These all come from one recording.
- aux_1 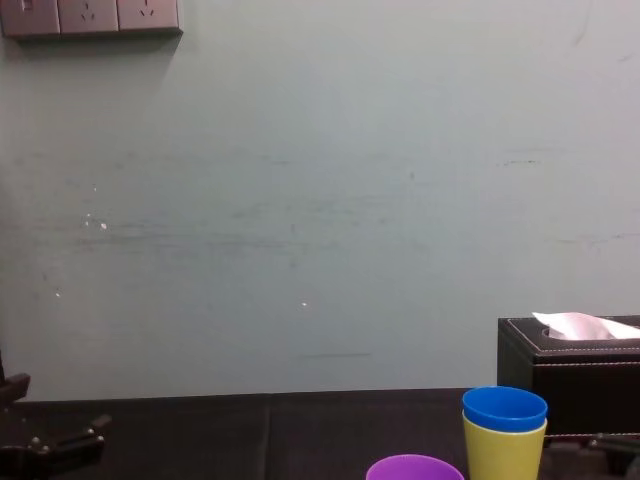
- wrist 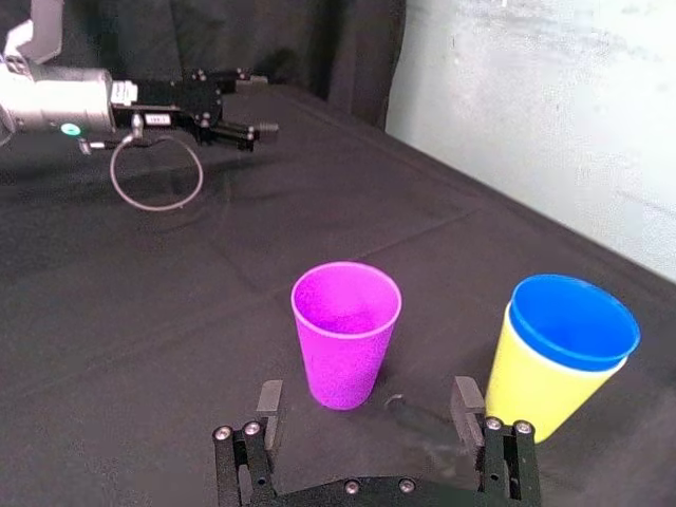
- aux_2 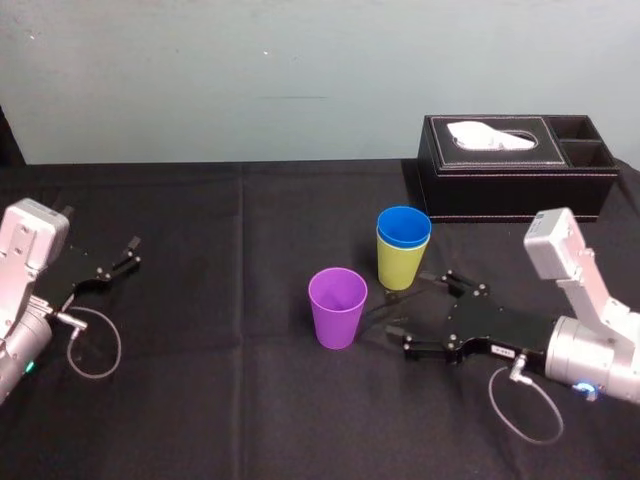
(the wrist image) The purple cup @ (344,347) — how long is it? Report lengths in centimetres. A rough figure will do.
9
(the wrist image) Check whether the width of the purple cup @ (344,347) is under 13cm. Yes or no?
yes
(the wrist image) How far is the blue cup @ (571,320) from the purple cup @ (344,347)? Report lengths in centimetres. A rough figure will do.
14
